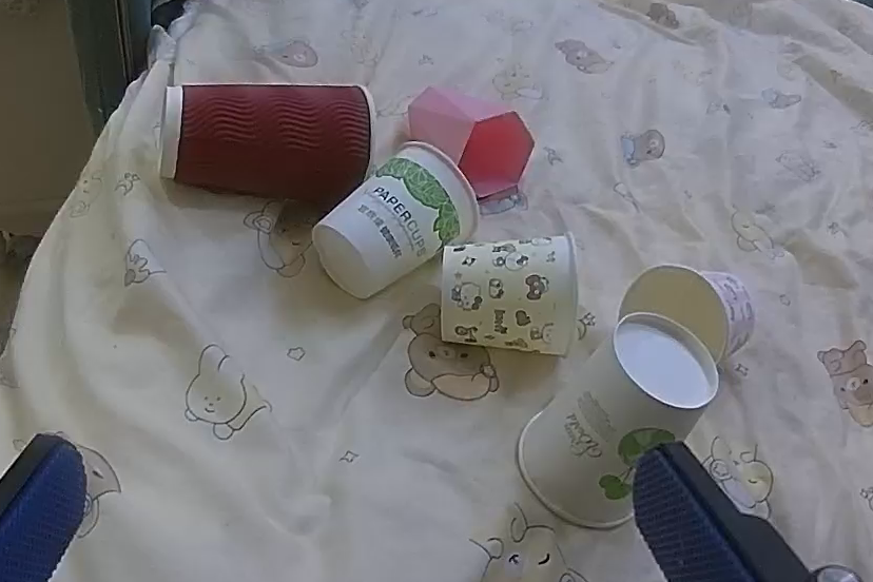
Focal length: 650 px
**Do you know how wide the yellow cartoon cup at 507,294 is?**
71 millimeters.

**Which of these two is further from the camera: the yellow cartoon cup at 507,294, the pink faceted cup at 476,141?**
The pink faceted cup.

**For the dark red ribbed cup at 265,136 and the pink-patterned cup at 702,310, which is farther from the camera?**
The dark red ribbed cup.

